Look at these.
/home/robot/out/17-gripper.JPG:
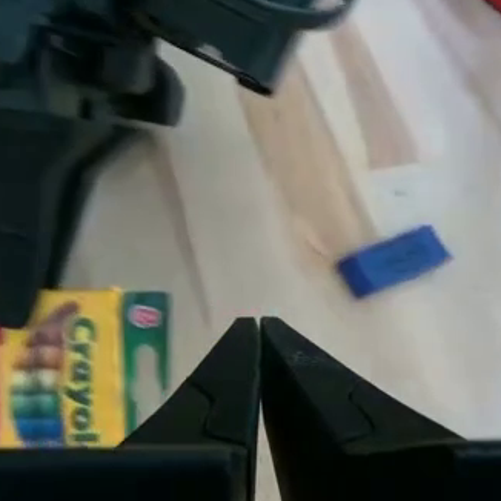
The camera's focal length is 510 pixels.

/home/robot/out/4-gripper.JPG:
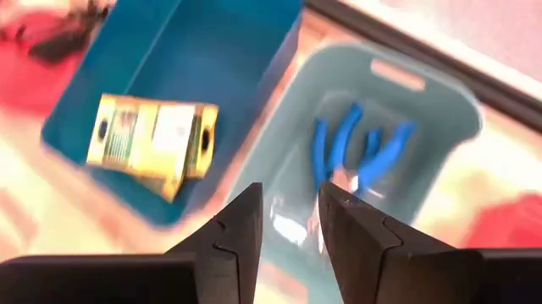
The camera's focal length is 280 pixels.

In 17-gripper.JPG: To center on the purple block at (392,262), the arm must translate right.
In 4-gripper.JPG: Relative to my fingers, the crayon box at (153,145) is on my left.
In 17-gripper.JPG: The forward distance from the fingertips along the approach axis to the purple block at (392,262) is twelve centimetres.
